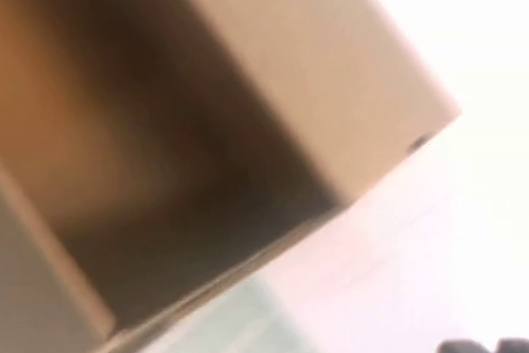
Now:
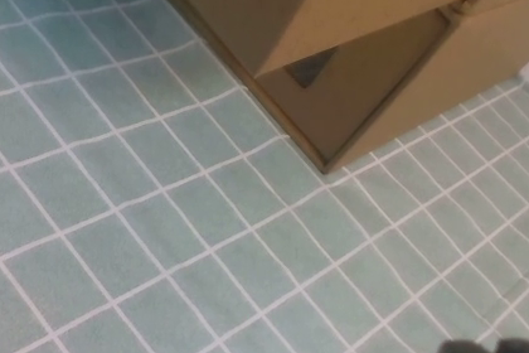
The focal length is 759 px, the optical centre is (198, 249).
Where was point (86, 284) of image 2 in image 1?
out of view
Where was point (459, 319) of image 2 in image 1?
out of view
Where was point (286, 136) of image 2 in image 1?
out of view
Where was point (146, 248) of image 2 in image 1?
out of view
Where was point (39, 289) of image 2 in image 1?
out of view
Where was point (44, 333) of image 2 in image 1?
out of view
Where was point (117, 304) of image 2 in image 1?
out of view
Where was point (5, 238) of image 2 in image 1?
out of view
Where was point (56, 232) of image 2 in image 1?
out of view
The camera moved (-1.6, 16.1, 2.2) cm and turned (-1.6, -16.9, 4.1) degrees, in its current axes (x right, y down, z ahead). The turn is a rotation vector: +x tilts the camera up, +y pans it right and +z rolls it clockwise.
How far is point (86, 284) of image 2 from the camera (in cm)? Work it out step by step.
Same point in image 1: out of view, so can't triangulate
Estimated depth ≈ 39.0 cm
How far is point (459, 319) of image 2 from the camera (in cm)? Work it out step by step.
Same point in image 1: out of view, so can't triangulate
Estimated depth ≈ 50.2 cm
